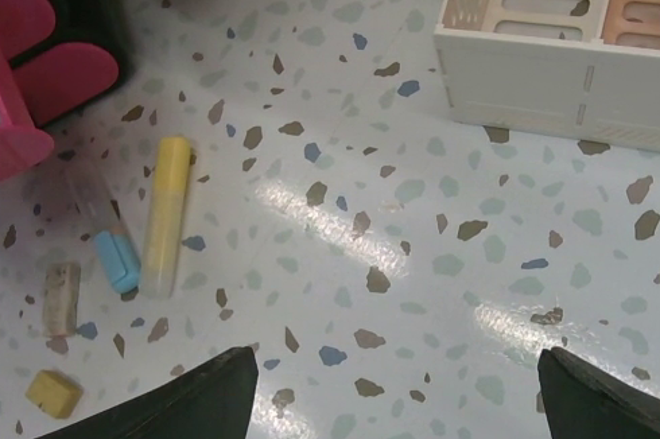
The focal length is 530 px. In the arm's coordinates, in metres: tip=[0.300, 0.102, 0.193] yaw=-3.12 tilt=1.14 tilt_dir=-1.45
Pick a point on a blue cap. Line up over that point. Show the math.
Blue cap: pixel (115, 251)
Spot straight below the gripper: (463, 400)
Offset right in the picture ≈ -0.242 m
Offset up in the picture ≈ 0.106 m
Picture right, in the arm's axes = (cos(yaw), sin(yaw)) = (cos(-3.12), sin(-3.12)) = (-1.000, -0.022)
Picture up, in the arm's axes = (-sin(yaw), cos(yaw)) = (0.022, -1.000)
Move = offset right * picture right + offset up * picture up = -0.242 * (-1.000, -0.022) + 0.106 * (0.022, -1.000) = (0.244, -0.101) m
Target = tip + move = (0.300, 0.102) + (0.244, -0.101) = (0.544, 0.001) m
Distance to move = sqrt(0.244^2 + (-0.101)^2) = 0.264 m
Lined up to begin with (within 0.02 m)? 0.264 >= 0.02, so no
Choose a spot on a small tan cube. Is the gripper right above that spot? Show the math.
Small tan cube: pixel (53, 392)
Spot straight below the gripper: (463, 400)
Offset right in the picture ≈ -0.284 m
Offset up in the picture ≈ 0.007 m
Picture right, in the arm's axes = (cos(yaw), sin(yaw)) = (cos(-3.12), sin(-3.12)) = (-1.000, -0.022)
Picture up, in the arm's axes = (-sin(yaw), cos(yaw)) = (0.022, -1.000)
Move = offset right * picture right + offset up * picture up = -0.284 * (-1.000, -0.022) + 0.007 * (0.022, -1.000) = (0.284, -0.001) m
Target = tip + move = (0.300, 0.102) + (0.284, -0.001) = (0.584, 0.101) m
Distance to move = sqrt(0.284^2 + (-0.001)^2) = 0.284 m
Lined up (within 0.02 m)? 0.284 >= 0.02, so no
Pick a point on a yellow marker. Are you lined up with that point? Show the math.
Yellow marker: pixel (175, 152)
Spot straight below the gripper: (463, 400)
Offset right in the picture ≈ -0.198 m
Offset up in the picture ≈ 0.176 m
Picture right, in the arm's axes = (cos(yaw), sin(yaw)) = (cos(-3.12), sin(-3.12)) = (-1.000, -0.022)
Picture up, in the arm's axes = (-sin(yaw), cos(yaw)) = (0.022, -1.000)
Move = offset right * picture right + offset up * picture up = -0.198 * (-1.000, -0.022) + 0.176 * (0.022, -1.000) = (0.202, -0.172) m
Target = tip + move = (0.300, 0.102) + (0.202, -0.172) = (0.502, -0.070) m
Distance to move = sqrt(0.202^2 + (-0.172)^2) = 0.265 m
Lined up (within 0.02 m)? 0.265 >= 0.02, so no
